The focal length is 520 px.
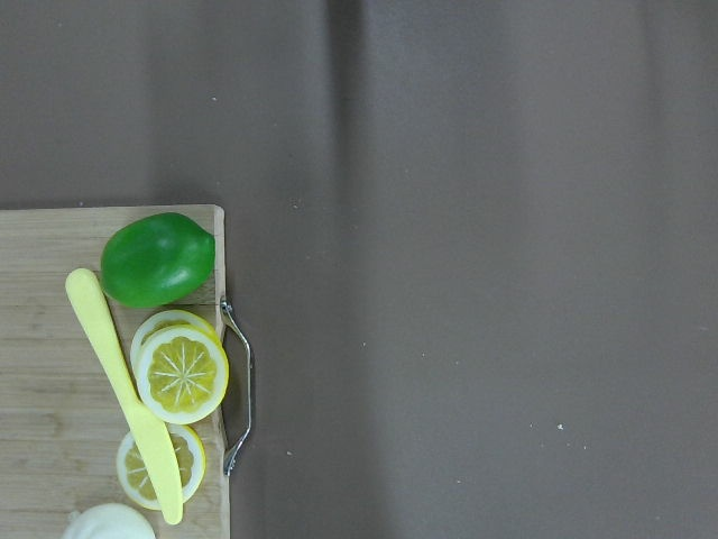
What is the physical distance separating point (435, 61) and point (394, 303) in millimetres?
160

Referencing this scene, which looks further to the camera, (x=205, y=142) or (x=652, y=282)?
(x=205, y=142)

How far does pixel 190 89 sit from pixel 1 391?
23.7cm

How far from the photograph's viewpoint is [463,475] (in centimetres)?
33.5

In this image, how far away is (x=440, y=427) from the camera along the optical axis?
33.6 centimetres

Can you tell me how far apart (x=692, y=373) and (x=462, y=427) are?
0.15 meters

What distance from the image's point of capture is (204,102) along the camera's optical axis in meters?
0.35

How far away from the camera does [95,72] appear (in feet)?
1.17

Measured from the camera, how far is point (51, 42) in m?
0.36

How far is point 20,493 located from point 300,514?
18.6 cm

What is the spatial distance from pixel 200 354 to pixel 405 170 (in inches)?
6.84

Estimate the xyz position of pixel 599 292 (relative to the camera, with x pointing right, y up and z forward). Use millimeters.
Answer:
(151, -16, 328)

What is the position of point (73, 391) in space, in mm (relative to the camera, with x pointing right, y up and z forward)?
(-188, -81, 340)

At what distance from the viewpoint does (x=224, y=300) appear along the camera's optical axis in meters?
0.34

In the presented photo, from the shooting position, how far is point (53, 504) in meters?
0.34

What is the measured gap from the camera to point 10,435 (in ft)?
1.12

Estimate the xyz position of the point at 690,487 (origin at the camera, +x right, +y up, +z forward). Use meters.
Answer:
(0.207, -0.138, 0.323)

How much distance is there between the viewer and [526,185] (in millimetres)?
332

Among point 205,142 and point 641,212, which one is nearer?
point 641,212

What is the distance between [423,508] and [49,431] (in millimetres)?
250
